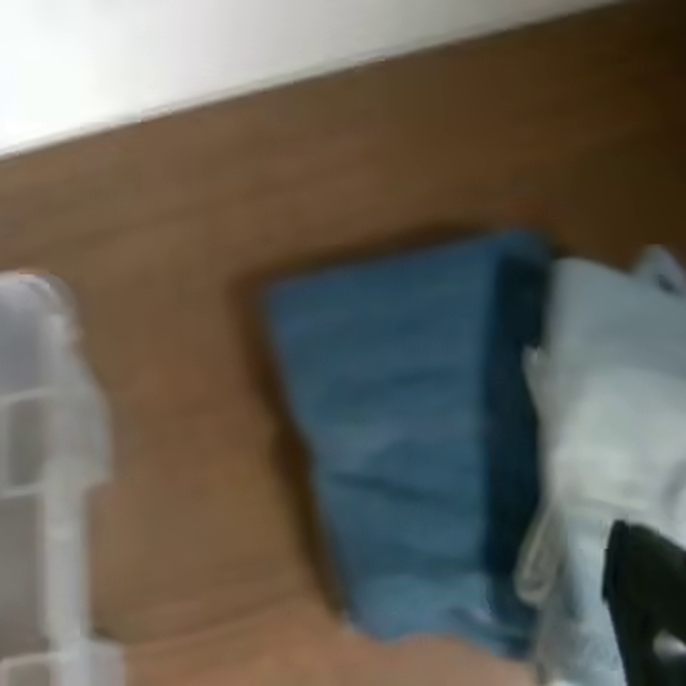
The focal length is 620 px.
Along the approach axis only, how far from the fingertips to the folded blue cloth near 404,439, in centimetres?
Approximately 23.7 cm
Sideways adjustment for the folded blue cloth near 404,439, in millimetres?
Right 85 mm
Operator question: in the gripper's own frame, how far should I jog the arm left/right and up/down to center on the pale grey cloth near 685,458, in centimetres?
Right 22.6 cm, down 12.1 cm
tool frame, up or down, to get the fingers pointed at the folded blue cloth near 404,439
Down
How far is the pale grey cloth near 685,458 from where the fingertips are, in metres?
Approximately 0.325 m
